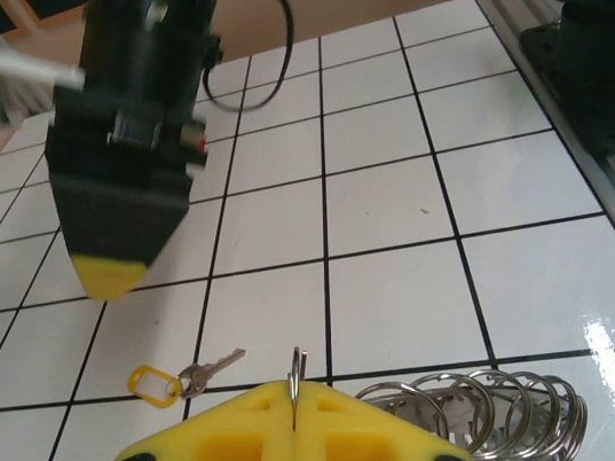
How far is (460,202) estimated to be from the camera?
1.184 ft

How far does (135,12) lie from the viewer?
19.4 cm

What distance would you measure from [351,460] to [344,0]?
69.8cm

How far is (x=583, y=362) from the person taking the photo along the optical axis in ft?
0.85

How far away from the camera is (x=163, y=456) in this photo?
0.205 feet

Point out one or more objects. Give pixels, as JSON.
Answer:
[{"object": "thin silver keyring", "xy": [297, 365]}]

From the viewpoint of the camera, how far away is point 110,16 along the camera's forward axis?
7.67 inches

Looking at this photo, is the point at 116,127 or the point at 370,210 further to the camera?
the point at 370,210

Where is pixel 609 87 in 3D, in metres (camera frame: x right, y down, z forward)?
(0.249, -0.117, 0.383)

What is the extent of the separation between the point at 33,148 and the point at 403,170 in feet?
1.77

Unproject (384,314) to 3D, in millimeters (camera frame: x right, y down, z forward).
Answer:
(52, 58, 312)

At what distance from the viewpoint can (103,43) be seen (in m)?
0.20

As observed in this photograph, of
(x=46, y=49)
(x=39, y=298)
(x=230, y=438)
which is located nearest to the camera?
(x=230, y=438)

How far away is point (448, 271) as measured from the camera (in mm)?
322

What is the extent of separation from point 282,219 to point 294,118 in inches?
6.05

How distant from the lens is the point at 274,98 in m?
0.55

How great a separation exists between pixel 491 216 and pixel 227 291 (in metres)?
0.21

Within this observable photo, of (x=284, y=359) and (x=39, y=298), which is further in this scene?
(x=39, y=298)
